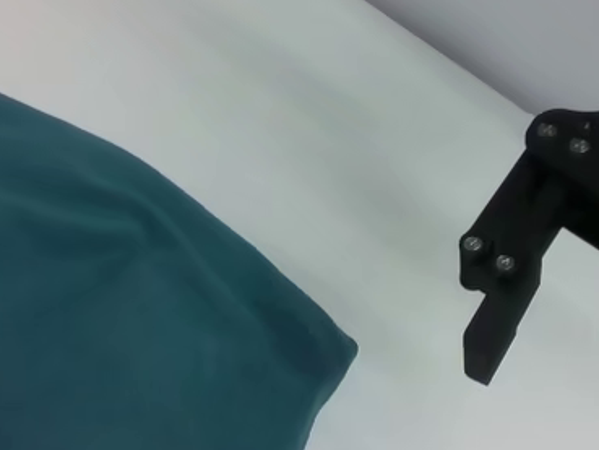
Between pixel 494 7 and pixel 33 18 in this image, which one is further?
pixel 494 7

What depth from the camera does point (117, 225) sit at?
0.399 m

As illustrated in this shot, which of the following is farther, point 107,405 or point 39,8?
point 39,8

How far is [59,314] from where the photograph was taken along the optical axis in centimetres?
35.5

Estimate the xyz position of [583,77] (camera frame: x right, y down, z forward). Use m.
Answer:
(0.209, -0.109, 0.744)

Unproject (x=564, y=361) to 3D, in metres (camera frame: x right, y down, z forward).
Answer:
(0.137, 0.071, 0.518)

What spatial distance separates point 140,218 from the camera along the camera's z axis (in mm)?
402

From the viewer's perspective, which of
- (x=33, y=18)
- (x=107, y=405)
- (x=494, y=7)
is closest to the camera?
(x=107, y=405)

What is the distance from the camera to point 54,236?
379 mm

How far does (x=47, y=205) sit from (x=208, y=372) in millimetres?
94

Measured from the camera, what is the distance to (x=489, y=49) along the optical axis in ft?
2.492

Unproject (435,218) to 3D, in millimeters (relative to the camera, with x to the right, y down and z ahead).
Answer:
(77, -4, 563)

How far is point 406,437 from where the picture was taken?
41.1 centimetres

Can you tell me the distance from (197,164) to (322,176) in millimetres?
82

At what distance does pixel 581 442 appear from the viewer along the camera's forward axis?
0.472 m

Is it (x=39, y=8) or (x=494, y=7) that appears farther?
(x=494, y=7)

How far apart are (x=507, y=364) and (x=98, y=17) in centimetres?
28.3

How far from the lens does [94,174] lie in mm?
411

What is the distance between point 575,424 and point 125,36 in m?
0.308

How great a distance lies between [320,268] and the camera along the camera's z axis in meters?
0.469

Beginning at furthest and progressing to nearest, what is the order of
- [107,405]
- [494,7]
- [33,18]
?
[494,7] > [33,18] > [107,405]

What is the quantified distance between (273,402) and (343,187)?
195 millimetres

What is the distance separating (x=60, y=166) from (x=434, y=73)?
1.247 feet
